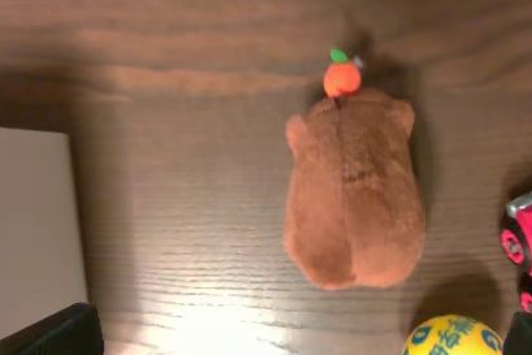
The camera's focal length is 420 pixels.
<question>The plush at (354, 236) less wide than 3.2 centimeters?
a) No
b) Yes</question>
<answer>a</answer>
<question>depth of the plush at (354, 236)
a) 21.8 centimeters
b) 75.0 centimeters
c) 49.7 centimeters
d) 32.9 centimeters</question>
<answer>a</answer>
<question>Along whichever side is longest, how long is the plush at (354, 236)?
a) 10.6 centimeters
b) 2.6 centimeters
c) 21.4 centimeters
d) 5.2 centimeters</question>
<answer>a</answer>
